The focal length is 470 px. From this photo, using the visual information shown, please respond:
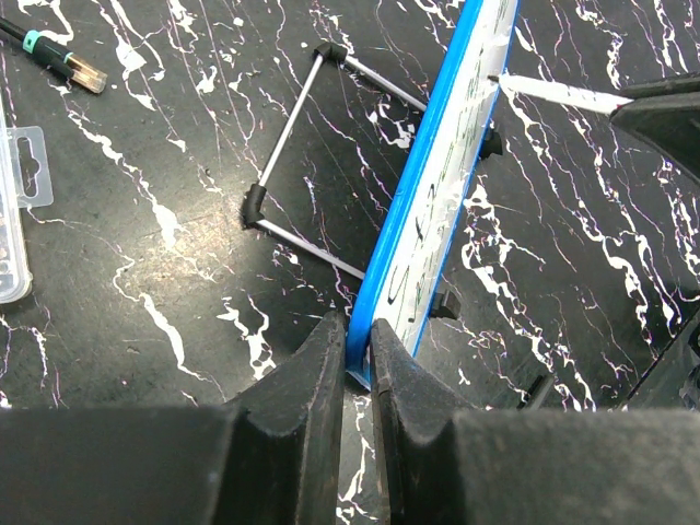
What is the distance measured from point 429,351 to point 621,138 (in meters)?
0.326

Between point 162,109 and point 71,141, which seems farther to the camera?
point 162,109

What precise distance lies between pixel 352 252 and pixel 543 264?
0.186 m

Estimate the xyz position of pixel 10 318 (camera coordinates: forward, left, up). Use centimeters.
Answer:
(26.0, 18.5, -3.1)

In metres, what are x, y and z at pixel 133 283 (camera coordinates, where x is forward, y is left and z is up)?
(0.287, 0.129, -0.013)

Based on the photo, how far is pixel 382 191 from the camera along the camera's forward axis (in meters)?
0.364

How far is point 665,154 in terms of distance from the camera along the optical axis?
10.36 inches

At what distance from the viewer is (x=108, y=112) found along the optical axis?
29.4 centimetres

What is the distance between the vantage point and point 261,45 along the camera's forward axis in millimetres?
341

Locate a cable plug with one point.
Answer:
(61, 61)

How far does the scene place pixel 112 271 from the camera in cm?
28.3

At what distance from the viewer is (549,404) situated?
40.0cm

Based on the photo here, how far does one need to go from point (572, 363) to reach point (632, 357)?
0.082 metres

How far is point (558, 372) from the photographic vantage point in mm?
409

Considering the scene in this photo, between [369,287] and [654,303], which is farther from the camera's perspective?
[654,303]

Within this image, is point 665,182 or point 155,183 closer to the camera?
point 155,183

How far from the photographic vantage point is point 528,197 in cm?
42.3

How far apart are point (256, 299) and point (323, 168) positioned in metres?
0.106
